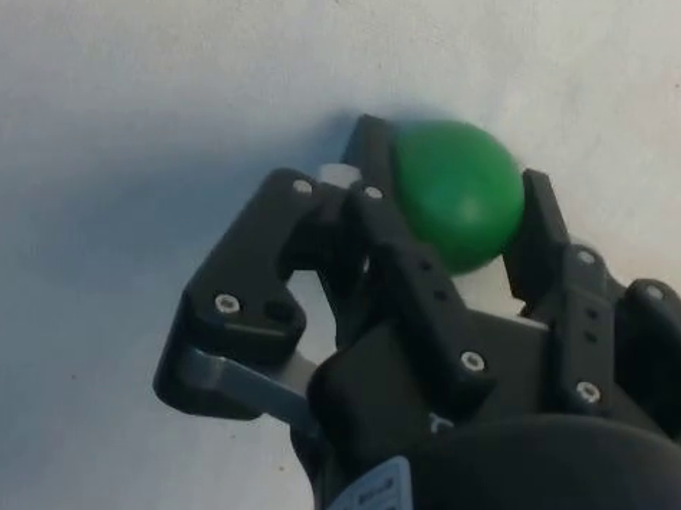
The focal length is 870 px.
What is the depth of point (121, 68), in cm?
24.7
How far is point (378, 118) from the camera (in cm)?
25.1
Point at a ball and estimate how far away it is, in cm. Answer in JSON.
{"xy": [459, 191], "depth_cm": 23.4}
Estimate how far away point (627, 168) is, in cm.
27.6
